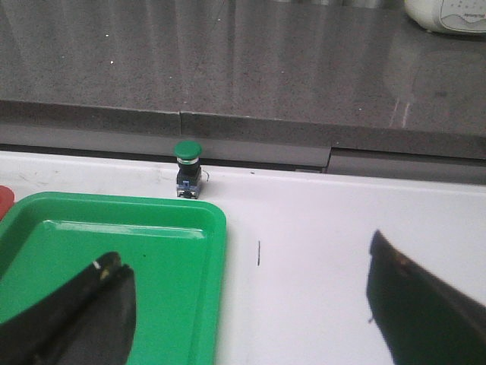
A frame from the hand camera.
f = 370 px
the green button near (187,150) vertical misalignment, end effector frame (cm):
down by 7
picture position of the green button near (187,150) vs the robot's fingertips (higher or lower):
higher
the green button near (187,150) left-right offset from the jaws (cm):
left by 8
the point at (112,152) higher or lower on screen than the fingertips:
higher
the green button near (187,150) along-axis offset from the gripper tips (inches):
15
